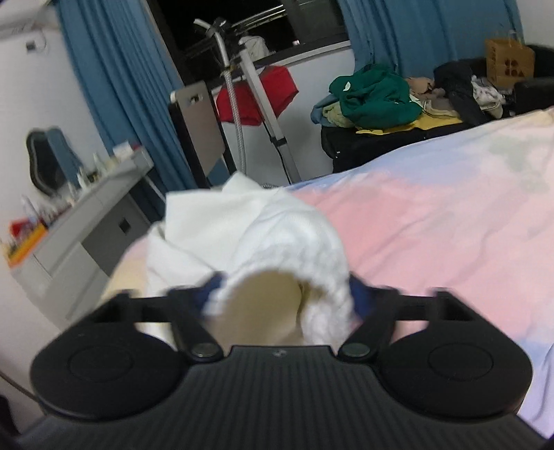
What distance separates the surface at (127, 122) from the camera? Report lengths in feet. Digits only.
5.1
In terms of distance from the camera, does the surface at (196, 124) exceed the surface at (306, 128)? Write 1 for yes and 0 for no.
0
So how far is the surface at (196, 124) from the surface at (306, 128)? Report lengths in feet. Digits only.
2.6
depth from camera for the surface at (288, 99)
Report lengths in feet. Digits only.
4.1
